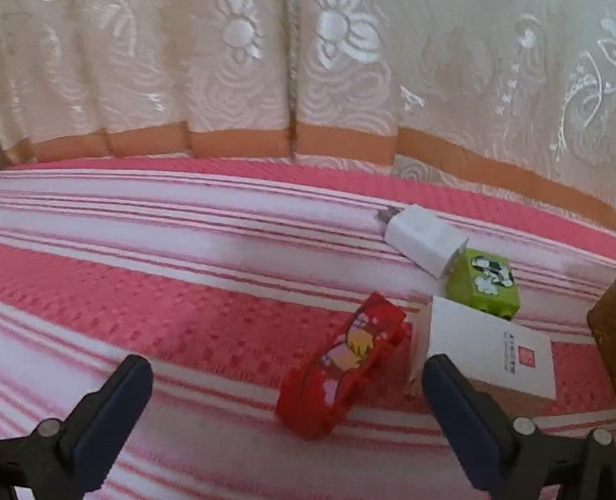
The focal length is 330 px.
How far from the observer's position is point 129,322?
0.152m

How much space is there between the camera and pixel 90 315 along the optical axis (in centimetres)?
15.1

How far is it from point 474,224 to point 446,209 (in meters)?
0.028

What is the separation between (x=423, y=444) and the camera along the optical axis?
120 millimetres

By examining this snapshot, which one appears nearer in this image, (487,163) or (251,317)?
(251,317)

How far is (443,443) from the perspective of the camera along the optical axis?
120 millimetres

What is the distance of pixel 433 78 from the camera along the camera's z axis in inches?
9.56

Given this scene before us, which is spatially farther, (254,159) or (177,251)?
(254,159)

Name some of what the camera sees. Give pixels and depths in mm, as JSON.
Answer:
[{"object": "red block", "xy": [341, 365], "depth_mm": 112}, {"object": "green block", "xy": [488, 283], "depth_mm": 154}, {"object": "cream patterned curtain", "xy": [296, 33], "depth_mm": 206}, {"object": "red square", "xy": [526, 357], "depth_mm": 126}, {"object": "white charger", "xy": [424, 237], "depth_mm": 195}]

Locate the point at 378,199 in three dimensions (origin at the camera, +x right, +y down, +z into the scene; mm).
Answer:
(57, -41, 258)

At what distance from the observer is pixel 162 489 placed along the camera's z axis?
0.308ft

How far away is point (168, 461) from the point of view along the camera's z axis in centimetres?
10.4

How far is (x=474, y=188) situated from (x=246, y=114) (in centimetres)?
22.6

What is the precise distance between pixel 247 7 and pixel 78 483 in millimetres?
273

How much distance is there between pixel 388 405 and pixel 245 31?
0.258 m

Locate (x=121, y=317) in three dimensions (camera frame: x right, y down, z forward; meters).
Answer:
(-0.101, 0.036, 0.153)

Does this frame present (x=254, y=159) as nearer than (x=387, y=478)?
No

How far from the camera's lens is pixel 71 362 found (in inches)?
5.04
